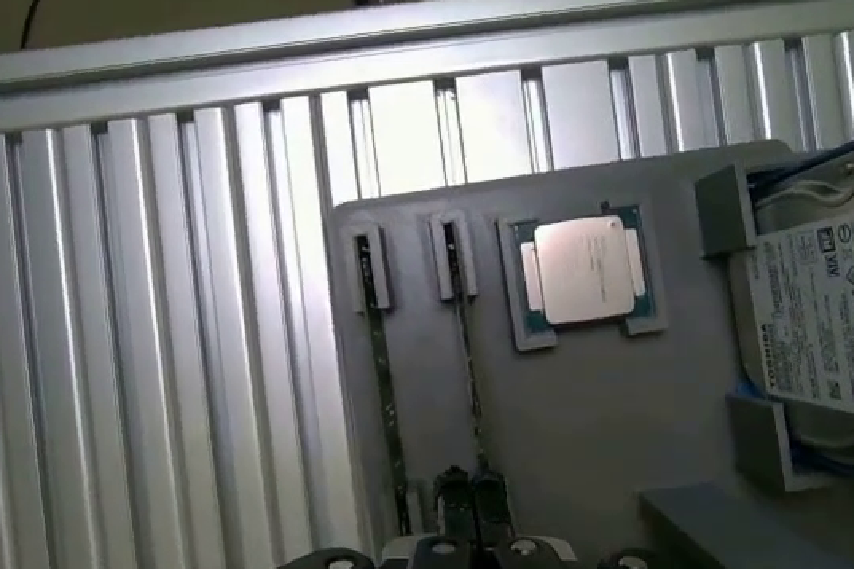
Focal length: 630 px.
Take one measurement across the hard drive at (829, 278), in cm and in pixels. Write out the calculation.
Real span ≈ 10.8 cm
Endpoints: (829, 156), (829, 469)
Span in pixels = 469 - 156 = 313 px
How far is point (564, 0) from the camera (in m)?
0.280
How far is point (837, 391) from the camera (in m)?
0.199
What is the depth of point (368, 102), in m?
0.285
